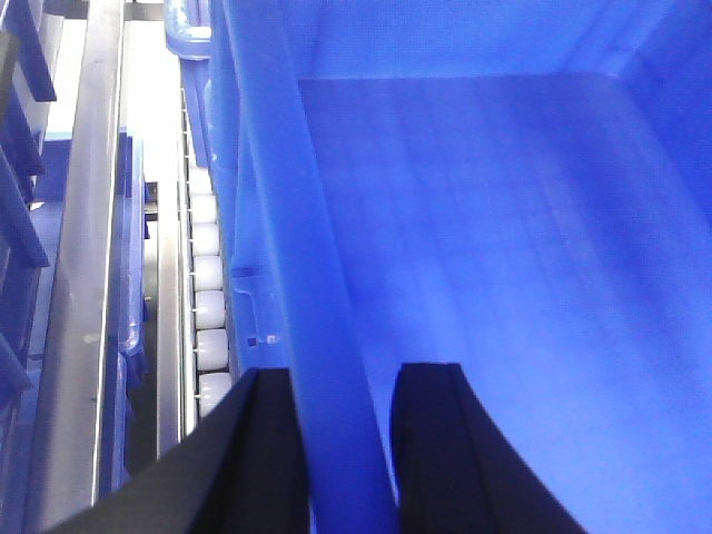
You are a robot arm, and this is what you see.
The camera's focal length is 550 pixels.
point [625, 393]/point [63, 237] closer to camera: point [625, 393]
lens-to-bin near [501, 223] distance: 32.9 centimeters
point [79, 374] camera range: 34.1 centimeters
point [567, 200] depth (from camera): 34.6 centimeters
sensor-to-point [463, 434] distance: 8.6 centimeters
